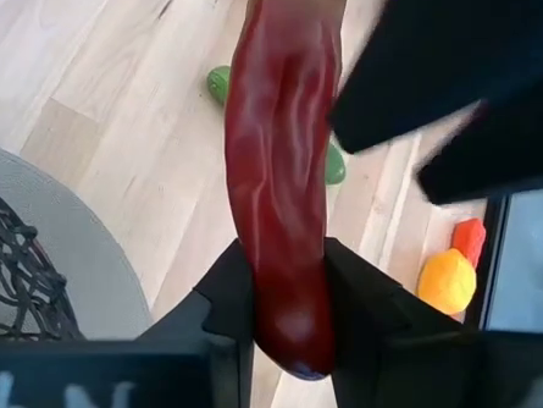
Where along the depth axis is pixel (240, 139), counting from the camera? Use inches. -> 4 in
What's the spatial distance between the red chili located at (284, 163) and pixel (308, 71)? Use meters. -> 0.03 m
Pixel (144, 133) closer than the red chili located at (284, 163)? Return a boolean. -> False
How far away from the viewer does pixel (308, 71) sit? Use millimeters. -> 106 mm
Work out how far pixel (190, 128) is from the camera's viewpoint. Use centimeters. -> 35 cm
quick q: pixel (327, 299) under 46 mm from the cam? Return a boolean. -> False
